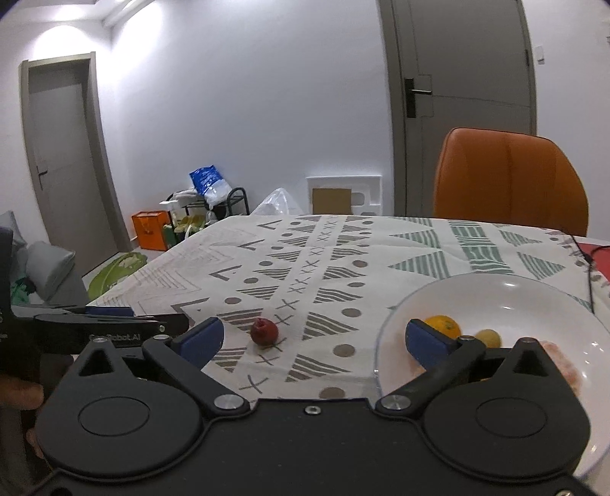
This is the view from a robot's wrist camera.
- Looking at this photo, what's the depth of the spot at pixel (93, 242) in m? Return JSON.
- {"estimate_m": 2.16}
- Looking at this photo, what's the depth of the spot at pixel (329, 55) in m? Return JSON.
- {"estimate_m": 1.40}
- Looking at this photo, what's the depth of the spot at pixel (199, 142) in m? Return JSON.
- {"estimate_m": 1.92}
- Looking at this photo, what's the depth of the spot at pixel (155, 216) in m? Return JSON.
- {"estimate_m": 2.18}
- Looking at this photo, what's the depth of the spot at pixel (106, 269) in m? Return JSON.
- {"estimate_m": 2.15}
